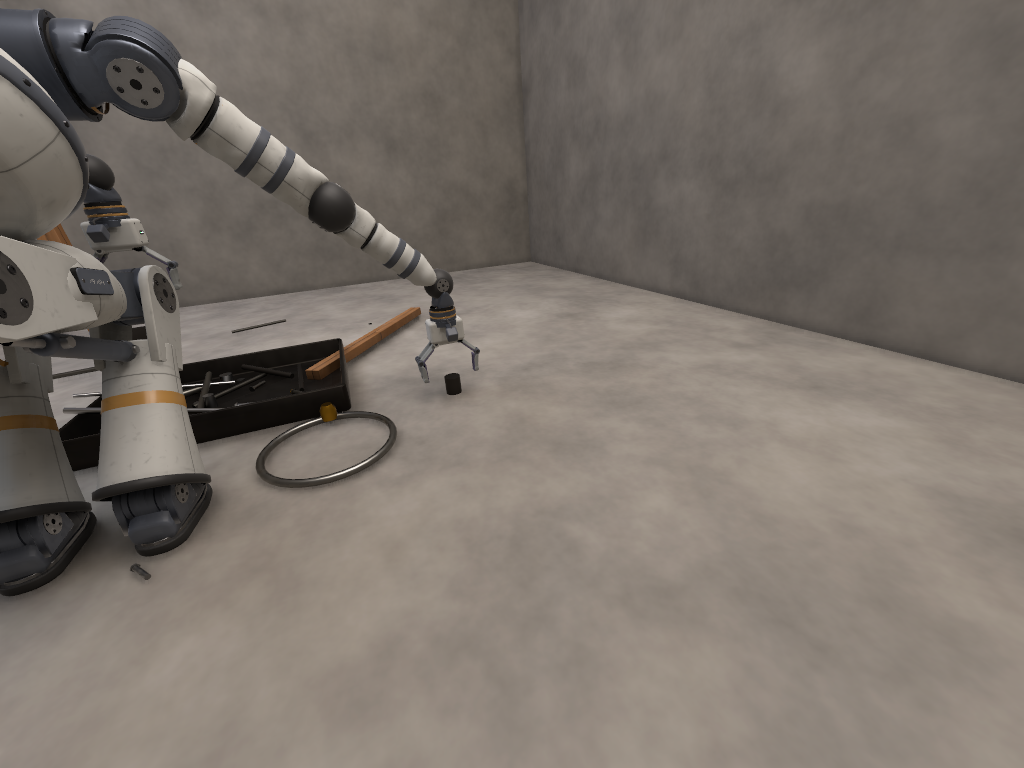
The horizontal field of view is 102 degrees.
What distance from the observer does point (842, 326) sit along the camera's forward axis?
1225 mm

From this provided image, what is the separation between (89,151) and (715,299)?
3.051m

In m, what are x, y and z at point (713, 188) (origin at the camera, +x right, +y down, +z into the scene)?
(0.744, -0.722, 1.532)

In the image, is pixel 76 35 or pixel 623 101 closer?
pixel 76 35

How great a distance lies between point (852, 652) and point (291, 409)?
1.043 meters

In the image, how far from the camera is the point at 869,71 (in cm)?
104.2

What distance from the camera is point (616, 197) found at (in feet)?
6.746

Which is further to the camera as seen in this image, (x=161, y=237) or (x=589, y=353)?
(x=161, y=237)

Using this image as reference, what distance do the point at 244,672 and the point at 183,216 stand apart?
2690 millimetres

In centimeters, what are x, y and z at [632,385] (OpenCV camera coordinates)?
(30.3, 0.4, 104.2)

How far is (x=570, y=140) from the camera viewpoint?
7.610 ft

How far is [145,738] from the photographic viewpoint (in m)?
0.401

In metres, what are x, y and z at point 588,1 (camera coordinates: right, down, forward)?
(0.358, -1.789, 1.941)

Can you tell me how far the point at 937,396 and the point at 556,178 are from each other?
2.193 m

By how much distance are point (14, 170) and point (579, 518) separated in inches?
30.63

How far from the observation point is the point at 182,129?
0.609 m

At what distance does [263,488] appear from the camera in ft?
2.480

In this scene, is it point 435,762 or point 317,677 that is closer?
point 435,762

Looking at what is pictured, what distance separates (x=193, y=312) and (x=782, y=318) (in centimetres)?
280.0

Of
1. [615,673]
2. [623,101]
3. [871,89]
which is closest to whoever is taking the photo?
[615,673]

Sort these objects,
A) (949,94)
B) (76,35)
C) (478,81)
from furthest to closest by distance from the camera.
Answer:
(478,81) > (949,94) > (76,35)

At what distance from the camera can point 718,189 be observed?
4.965 ft

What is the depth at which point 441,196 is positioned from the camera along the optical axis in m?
2.750
